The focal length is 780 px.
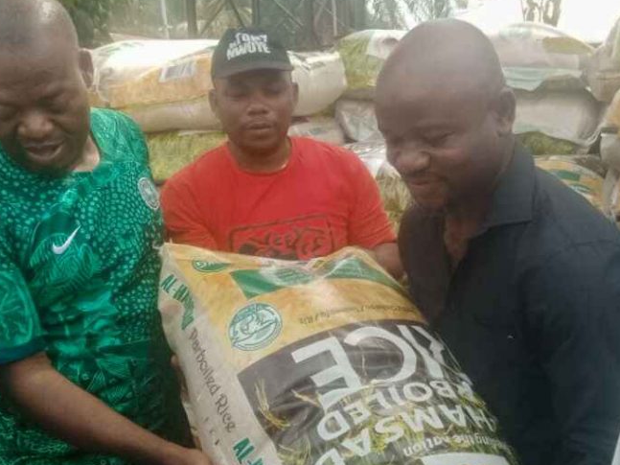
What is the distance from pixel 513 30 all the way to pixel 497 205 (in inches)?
109

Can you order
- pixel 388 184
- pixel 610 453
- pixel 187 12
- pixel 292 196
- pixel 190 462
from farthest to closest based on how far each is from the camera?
pixel 187 12, pixel 388 184, pixel 292 196, pixel 190 462, pixel 610 453

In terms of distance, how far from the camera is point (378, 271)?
147cm

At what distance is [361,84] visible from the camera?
3.85 meters

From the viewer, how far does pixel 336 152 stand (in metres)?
2.17

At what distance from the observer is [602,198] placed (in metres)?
3.05

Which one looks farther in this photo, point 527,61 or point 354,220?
point 527,61

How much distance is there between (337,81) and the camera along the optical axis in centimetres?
379

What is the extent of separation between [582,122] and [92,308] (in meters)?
2.74

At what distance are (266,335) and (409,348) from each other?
0.23 meters

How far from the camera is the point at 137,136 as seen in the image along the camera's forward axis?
69.7 inches

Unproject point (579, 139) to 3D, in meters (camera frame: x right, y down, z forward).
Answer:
(1.21, -0.42, 3.51)

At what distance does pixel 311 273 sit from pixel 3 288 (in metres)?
0.53

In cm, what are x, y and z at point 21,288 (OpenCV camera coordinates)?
(-49, 9, 133)

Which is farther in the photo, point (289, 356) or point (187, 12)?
point (187, 12)

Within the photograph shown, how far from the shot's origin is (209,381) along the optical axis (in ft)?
4.30

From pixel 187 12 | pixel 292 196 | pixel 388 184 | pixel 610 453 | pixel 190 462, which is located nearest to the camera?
pixel 610 453

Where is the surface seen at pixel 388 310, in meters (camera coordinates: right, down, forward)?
(0.13, 0.13, 1.33)

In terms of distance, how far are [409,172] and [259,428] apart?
0.46 meters

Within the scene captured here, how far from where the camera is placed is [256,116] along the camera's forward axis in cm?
208

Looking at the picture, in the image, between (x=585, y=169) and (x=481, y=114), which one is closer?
(x=481, y=114)

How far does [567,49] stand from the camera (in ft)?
11.9

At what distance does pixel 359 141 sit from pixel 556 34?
3.48ft
